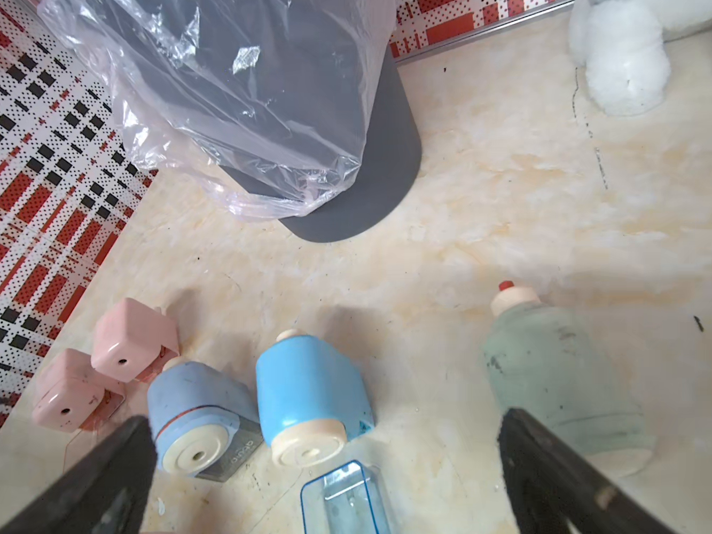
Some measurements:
Give the horizontal offset in the image from the fingertips to the pale blue sharpener at column 203, row 417.
A. right: 9 cm
B. left: 9 cm
B
whats the distance to the outer sharpener at column 313, row 401 from the gripper fingers
A. 14 cm
B. 36 cm
C. 22 cm
D. 9 cm
A
How far past the fingertips, in the pointing direction, is the pale blue sharpener at column 203, row 417?
A. 12 cm
B. 8 cm
C. 17 cm
A
